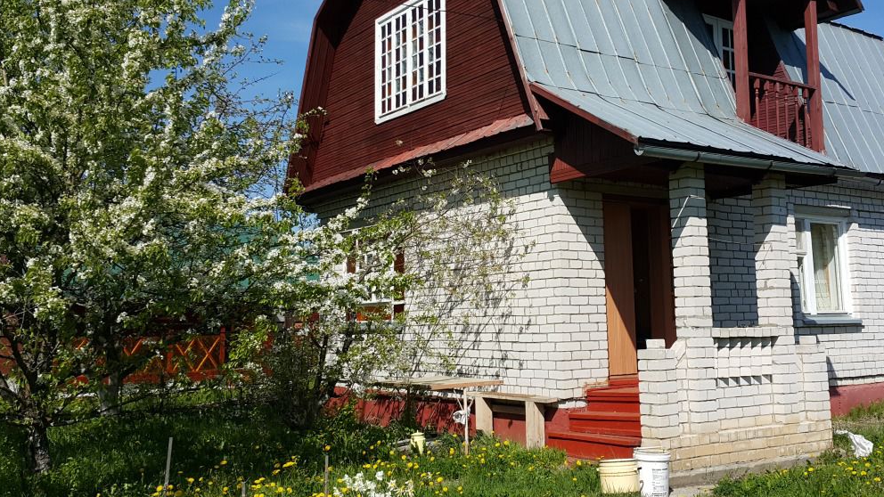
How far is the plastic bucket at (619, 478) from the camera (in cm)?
721.1
